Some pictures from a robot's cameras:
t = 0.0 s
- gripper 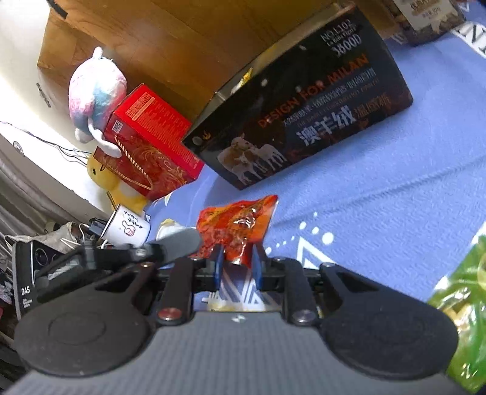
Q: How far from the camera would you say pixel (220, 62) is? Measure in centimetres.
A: That's 32.1 cm.
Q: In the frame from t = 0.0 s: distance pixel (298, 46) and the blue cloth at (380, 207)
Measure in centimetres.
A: Around 11.1 cm.
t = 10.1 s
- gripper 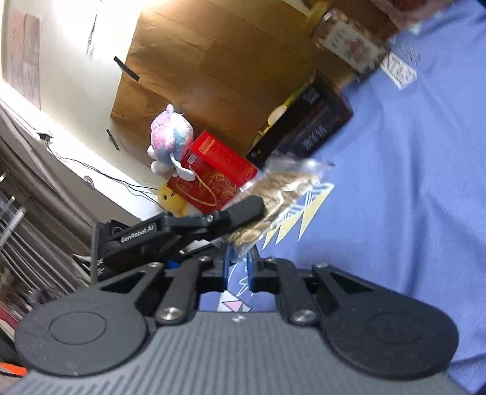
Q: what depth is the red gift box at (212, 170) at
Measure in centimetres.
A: I'd estimate 55.9 cm.
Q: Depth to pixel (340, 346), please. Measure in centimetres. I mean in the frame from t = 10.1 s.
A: It's about 4.1 cm away.
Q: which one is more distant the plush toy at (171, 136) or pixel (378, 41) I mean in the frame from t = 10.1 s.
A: Farther: the plush toy at (171, 136)
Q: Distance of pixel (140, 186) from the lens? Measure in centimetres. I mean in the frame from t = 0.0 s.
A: Looks like 45.1 cm.
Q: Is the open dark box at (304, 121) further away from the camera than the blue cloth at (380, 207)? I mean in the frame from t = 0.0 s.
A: yep
